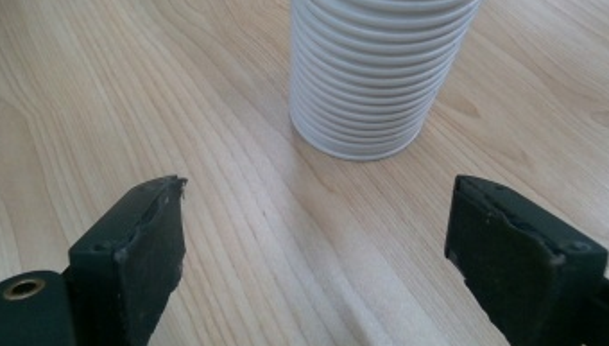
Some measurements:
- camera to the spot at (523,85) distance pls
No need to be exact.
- 0.23m
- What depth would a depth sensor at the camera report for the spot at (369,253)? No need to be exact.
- 0.17m
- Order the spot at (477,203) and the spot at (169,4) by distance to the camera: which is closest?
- The spot at (477,203)
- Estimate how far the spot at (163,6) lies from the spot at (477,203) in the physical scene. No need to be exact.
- 0.24m
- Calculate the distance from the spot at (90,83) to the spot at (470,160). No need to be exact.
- 0.21m
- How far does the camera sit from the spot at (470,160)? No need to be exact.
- 0.20m
